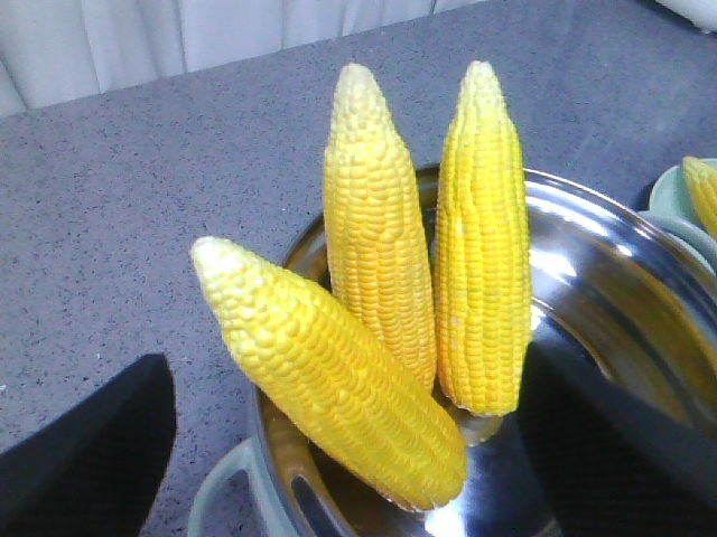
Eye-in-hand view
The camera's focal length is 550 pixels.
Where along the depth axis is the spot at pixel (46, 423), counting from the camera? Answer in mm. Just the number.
340
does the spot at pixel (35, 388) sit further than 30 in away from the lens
nope
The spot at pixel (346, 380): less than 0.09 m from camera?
nope
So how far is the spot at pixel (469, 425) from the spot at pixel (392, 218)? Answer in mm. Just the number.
152
